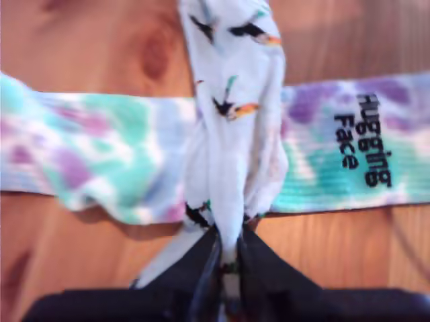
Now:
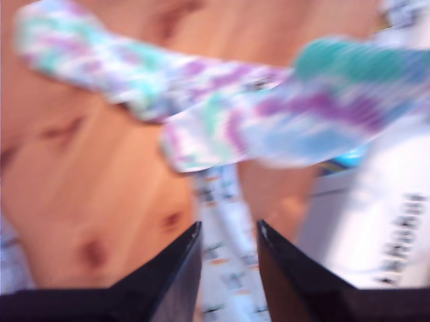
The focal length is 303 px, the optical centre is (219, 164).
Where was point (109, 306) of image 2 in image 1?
on the gripper
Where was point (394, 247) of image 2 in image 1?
out of view
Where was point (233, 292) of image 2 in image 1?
out of view
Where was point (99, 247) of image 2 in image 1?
out of view
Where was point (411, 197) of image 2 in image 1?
out of view
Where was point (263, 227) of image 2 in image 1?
on the gripper
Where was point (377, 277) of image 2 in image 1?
out of view
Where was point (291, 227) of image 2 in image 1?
out of view
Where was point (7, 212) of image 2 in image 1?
out of view
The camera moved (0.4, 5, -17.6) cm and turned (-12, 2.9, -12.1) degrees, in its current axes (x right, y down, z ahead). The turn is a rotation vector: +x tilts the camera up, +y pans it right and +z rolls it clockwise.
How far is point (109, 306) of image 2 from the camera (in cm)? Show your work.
Match in image 1: it moves with the camera, so can't triangulate
Estimated depth ~ 5.4 cm
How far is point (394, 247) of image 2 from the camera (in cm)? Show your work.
Match in image 1: out of view, so can't triangulate
Estimated depth ~ 33.7 cm
